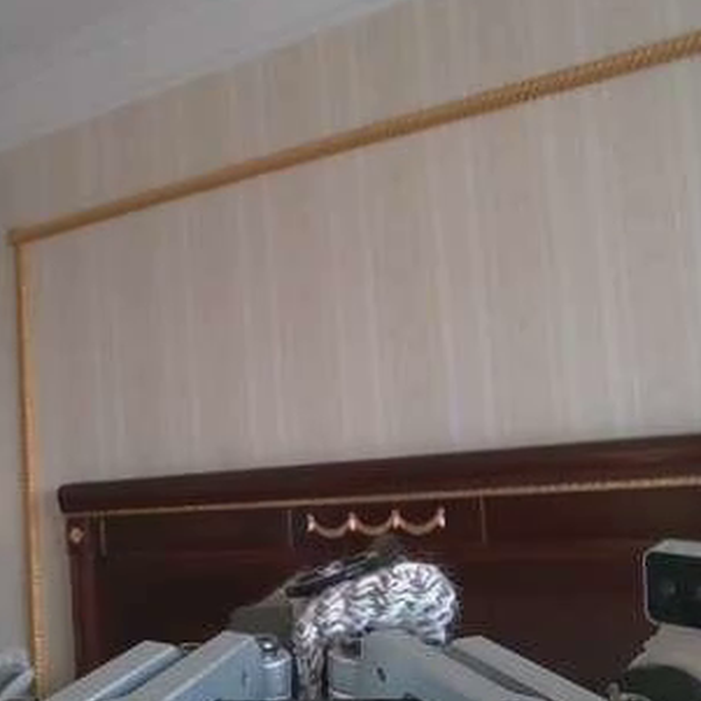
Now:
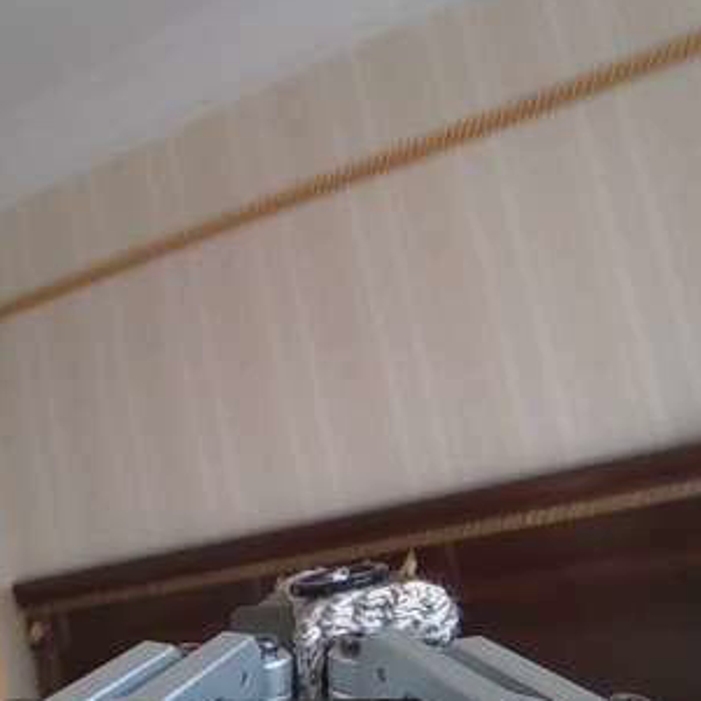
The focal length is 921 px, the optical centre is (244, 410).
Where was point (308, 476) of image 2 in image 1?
[353, 418]
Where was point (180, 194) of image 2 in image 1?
[261, 120]
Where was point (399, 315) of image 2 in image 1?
[464, 266]
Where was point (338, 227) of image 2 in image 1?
[415, 169]
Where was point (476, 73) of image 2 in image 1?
[577, 20]
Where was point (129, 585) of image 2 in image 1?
[167, 503]
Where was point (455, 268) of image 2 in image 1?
[527, 224]
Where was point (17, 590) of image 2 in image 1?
[62, 494]
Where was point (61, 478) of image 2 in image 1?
[116, 391]
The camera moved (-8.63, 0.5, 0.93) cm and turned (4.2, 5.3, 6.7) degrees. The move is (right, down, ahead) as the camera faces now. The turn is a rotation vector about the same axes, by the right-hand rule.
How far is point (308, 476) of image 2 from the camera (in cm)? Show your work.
In image 1: (353, 418)
Lens distortion: small
Corrected for the turn = (353, 418) rotated by (-4.2, -5.3, -6.7) degrees = (272, 478)
Parallax in x = 272 - 308 = -36 px
Pixels from centre = 272 - 244 = 28 px
Depth = (focal length * move right - pixels from centre * move ahead) / parallax = (921 * (-8.63) - 28 * 0.93) / (-36) = (-7948.23 - 26.04) / (-36) = -7974.27 / (-36) = 221.5 cm
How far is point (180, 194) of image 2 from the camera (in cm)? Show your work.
In image 1: (261, 120)
Lens distortion: small
Corrected for the turn = (261, 120) rotated by (-4.2, -5.3, -6.7) degrees = (147, 196)
Parallax in x = 147 - 180 = -33 px
Pixels from centre = 147 - 244 = -97 px
Depth = (focal length * move right - pixels from centre * move ahead) / parallax = (921 * (-8.63) - (-97) * 0.93) / (-33) = (-7948.23 - (-90.21)) / (-33) = -7858.02 / (-33) = 238.1 cm
